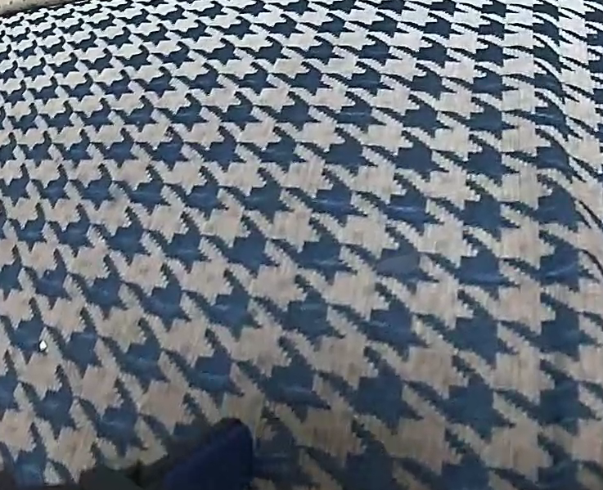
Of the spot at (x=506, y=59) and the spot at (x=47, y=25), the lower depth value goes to the spot at (x=506, y=59).
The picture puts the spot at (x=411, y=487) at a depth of 14cm.
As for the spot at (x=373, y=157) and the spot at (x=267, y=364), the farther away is the spot at (x=373, y=157).
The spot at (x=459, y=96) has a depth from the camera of 23cm.
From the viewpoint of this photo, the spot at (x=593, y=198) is 18cm away.
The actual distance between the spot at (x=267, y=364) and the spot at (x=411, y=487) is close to 5cm.
